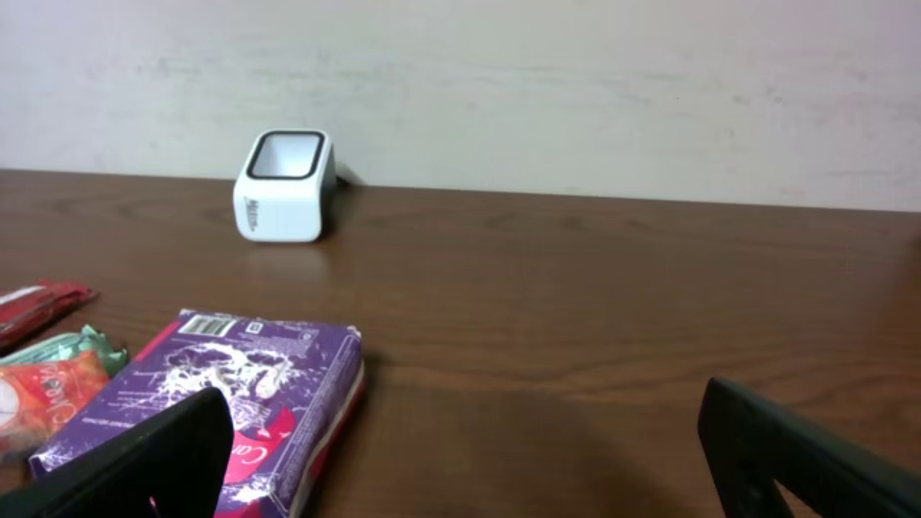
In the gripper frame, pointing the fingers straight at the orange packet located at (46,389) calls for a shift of 8.8 inches to the left and 3.9 inches down.
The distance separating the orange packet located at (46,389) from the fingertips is 10.8 inches.
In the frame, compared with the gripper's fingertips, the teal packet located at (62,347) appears higher.
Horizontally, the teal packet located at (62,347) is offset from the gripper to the left.
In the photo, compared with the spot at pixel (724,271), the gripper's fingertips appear lower.
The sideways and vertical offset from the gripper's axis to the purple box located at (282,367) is 3.7 inches to the left and 3.5 inches down.
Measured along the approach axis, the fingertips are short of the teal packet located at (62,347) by 6.9 inches.
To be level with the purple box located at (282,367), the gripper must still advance 5.2 inches.
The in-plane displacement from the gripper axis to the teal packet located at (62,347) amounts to 10.1 inches to the left and 4.2 inches down.
